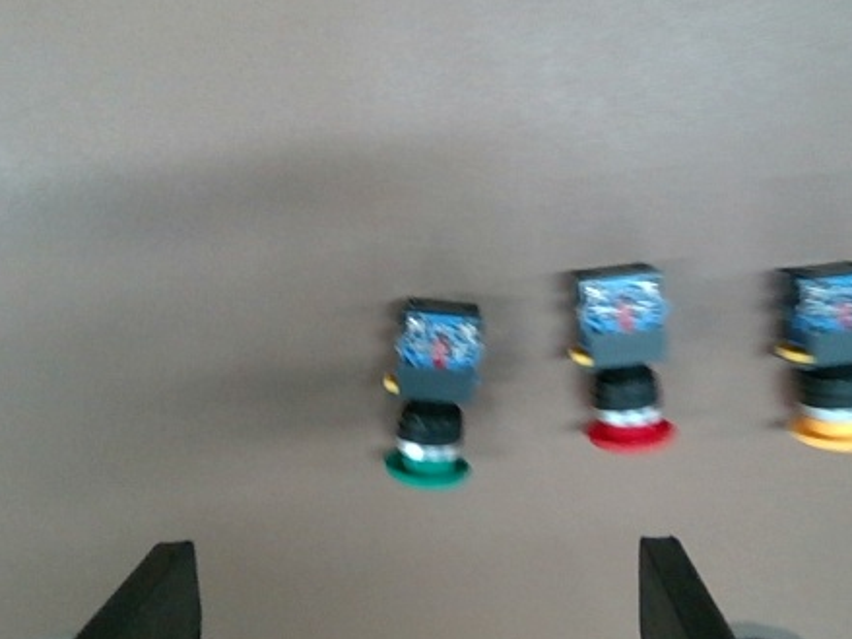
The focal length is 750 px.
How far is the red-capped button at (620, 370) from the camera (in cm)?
31.3
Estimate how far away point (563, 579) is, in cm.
36.3
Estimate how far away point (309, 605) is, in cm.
36.6
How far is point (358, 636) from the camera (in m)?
0.370
